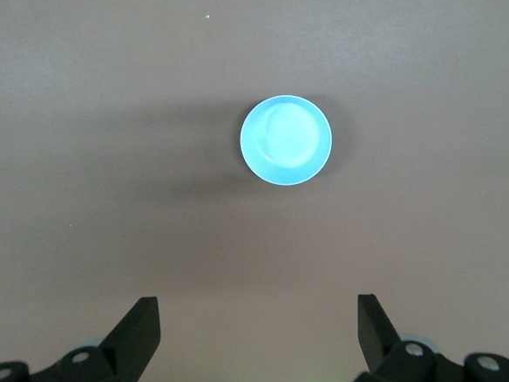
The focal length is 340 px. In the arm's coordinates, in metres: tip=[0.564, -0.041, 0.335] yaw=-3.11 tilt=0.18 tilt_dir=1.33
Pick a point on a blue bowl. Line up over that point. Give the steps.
Blue bowl: pixel (287, 139)
Going straight down, the gripper lands at: (282, 151)
Gap right in the picture: about 0.007 m
Gap up in the picture: about 0.017 m
Picture right, in the arm's axes = (cos(yaw), sin(yaw)) = (cos(-3.11), sin(-3.11)) = (-1.000, -0.032)
Picture up, in the arm's axes = (-sin(yaw), cos(yaw)) = (0.032, -1.000)
Move = gap right * picture right + gap up * picture up = 0.007 * (-1.000, -0.032) + 0.017 * (0.032, -1.000) = (-0.006, -0.017) m
Goal = tip + move = (0.564, -0.041) + (-0.006, -0.017) = (0.558, -0.058) m
Length of the move = sqrt((-0.006)^2 + (-0.017)^2) = 0.018 m
Already lined up (within 0.02 m)? 0.018 < 0.02, so yes
